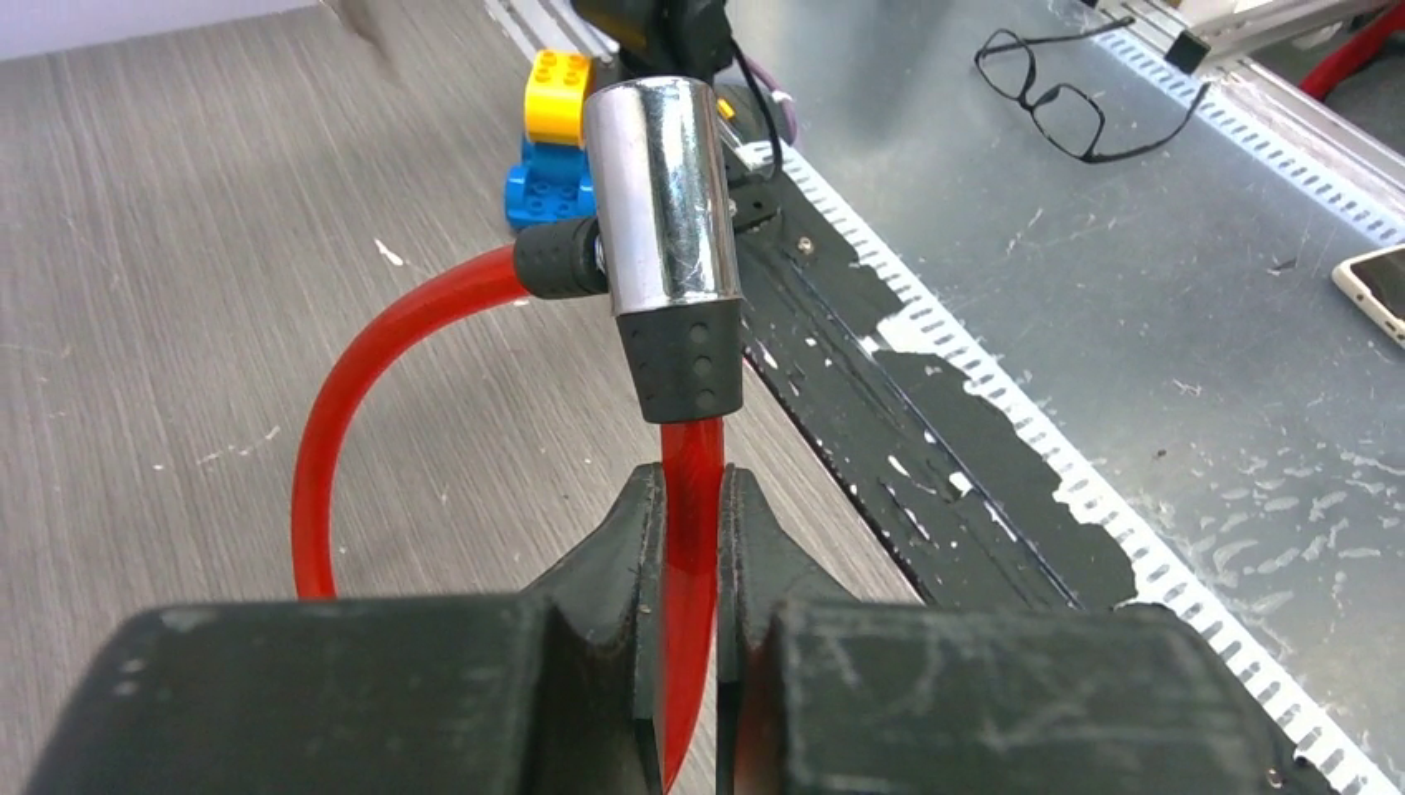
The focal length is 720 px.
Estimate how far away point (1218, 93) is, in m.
0.598
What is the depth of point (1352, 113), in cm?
71.0
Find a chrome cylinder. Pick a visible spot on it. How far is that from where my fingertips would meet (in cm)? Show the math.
Where the fingertips would meet: pixel (686, 488), depth ≈ 14.9 cm
Chrome cylinder: pixel (651, 116), depth ≈ 12.2 cm
Ahead = object depth - fingertip depth = 12.2 - 14.9 = -2.7 cm
Right of the fingertips ≈ -0.5 cm
Down from the fingertips ≈ -6.7 cm
Distance = sqrt(ahead^2 + right^2 + down^2) = sqrt((-2.7)^2 + (-0.5)^2 + (-6.7)^2) = 7.2 cm
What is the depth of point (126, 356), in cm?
37.3
